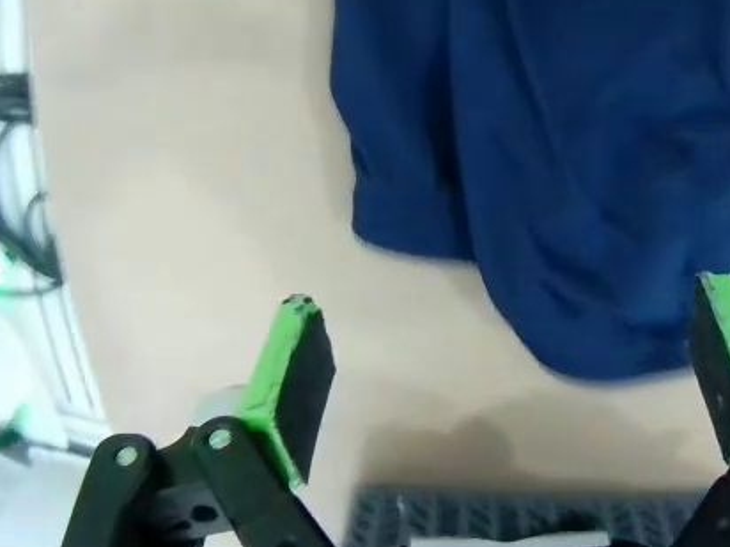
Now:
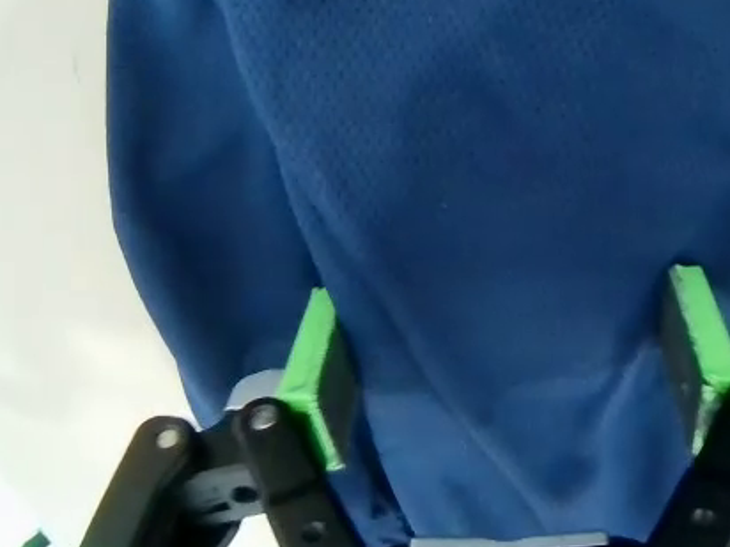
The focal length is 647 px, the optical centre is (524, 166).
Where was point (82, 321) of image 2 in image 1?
[243, 44]
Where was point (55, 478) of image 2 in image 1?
[131, 228]
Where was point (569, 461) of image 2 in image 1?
[577, 116]
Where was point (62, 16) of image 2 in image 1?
out of view
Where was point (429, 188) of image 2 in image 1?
out of view
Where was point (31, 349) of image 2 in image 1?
[178, 77]
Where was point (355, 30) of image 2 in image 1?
out of view
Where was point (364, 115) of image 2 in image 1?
out of view
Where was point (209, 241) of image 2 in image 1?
out of view
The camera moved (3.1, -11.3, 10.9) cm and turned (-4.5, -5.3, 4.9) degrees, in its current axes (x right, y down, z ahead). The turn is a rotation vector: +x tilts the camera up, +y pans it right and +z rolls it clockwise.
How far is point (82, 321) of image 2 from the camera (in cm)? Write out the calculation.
Same point in image 1: (243, 44)
Lens distortion: too large to triangulate
Depth ≈ 16.2 cm
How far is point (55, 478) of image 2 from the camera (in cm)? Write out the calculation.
Same point in image 1: (131, 228)
Lens distortion: too large to triangulate
Depth ≈ 20.5 cm
